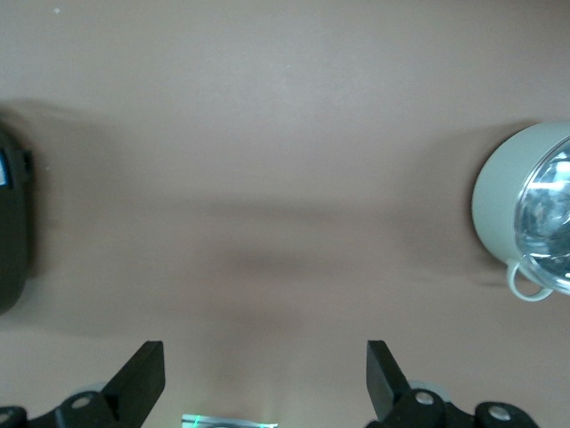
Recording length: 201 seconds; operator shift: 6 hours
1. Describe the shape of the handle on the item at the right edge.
a small rounded loop
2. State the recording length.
201 seconds
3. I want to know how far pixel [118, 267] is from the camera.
around 62.5 centimetres
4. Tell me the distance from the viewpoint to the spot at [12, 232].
around 53.9 centimetres
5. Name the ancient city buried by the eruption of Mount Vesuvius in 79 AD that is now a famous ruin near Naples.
The city was Pompeii.
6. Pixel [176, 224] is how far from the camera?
around 60.4 centimetres
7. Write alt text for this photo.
Two black gripper fingers reach over a plain, pale surface with a pale mint container on the right and a dark object on the left.
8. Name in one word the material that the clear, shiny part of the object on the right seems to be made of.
Glass
